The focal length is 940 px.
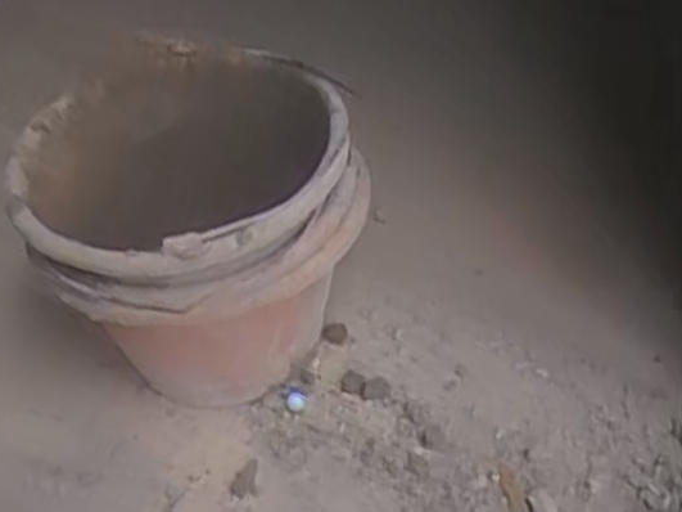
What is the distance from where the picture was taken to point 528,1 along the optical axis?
705 mm

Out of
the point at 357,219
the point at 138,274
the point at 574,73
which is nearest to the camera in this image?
the point at 138,274

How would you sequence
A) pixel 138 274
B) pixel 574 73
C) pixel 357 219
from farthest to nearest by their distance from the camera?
pixel 574 73, pixel 357 219, pixel 138 274

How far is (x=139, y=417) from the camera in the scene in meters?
0.772

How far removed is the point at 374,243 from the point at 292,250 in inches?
12.62

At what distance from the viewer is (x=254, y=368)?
2.358ft

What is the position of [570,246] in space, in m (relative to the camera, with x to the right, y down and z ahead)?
(0.205, -0.009, 0.844)

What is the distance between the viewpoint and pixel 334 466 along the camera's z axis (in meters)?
0.713

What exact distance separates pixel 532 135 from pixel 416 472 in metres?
0.325

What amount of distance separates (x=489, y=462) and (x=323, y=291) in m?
0.182

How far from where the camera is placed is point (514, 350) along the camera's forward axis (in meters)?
0.778

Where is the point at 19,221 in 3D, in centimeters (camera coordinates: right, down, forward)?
(-21.5, -2.3, 63.3)

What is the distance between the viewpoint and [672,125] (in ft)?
2.365

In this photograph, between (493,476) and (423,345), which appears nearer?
(493,476)

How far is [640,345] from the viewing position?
0.825 m

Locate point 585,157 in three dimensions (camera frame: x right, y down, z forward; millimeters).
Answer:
(204, -82, 791)

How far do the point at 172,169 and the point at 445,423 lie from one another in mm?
313

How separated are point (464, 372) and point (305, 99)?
0.252 meters

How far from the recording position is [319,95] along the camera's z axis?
2.326ft

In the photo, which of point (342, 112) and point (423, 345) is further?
point (423, 345)

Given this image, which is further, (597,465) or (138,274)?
(597,465)

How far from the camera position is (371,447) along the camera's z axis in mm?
717

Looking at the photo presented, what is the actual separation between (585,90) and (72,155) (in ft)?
1.325
